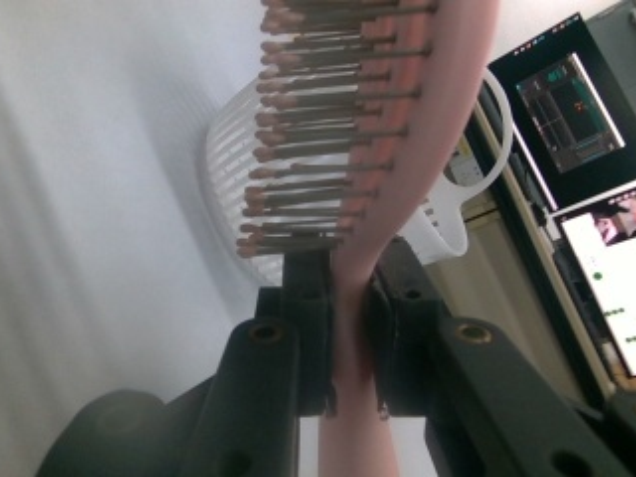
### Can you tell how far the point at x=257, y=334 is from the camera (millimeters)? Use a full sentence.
In this image, the depth of the point at x=257, y=334 is roughly 71 mm.

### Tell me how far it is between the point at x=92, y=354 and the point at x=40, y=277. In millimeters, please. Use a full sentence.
The point at x=92, y=354 and the point at x=40, y=277 are 31 mm apart.

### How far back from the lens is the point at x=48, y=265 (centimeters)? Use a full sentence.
In this image, the depth of the point at x=48, y=265 is roughly 14 cm.

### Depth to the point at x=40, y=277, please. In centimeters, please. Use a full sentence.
The camera is separated from the point at x=40, y=277 by 14 cm.

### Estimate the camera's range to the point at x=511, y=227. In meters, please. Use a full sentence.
The point at x=511, y=227 sits 1.33 m from the camera.

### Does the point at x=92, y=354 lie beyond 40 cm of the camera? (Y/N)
N

